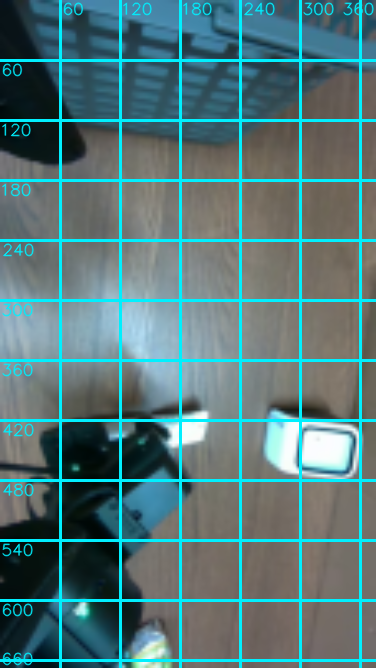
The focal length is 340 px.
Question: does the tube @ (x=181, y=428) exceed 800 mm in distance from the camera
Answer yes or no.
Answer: no

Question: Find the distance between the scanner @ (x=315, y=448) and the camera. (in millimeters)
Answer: 513 mm

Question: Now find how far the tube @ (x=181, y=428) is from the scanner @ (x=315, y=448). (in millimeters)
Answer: 204 mm

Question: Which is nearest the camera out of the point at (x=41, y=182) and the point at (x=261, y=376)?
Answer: the point at (x=41, y=182)

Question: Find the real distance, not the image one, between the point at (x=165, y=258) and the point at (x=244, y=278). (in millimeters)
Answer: 126 mm

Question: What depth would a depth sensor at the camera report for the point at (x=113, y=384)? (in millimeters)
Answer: 504 mm

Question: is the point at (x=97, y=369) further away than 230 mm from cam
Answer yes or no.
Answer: yes

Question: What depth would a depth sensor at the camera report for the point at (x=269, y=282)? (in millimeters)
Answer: 538 mm

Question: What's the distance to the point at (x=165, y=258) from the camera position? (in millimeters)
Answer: 497 mm

